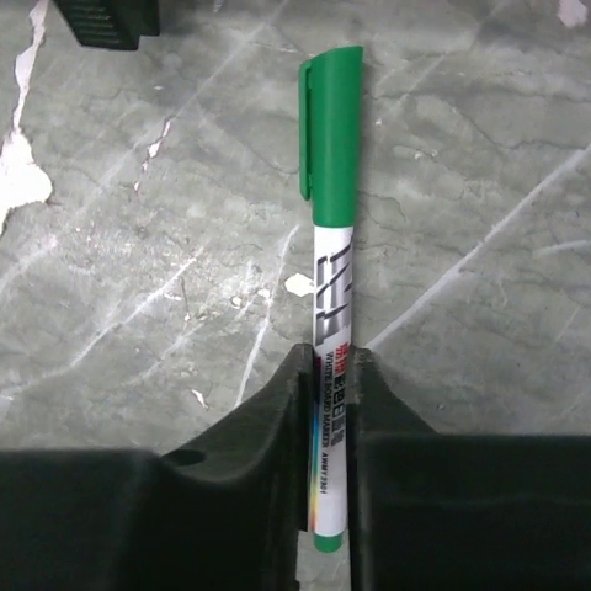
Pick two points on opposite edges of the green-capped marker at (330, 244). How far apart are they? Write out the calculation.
True size ≈ 14.1 cm
Edge pixels: (330, 49), (330, 552)
Size in the image = 552 − 49 = 503 px
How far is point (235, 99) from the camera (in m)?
0.13
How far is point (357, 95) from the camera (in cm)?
12.7
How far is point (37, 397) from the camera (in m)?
0.16
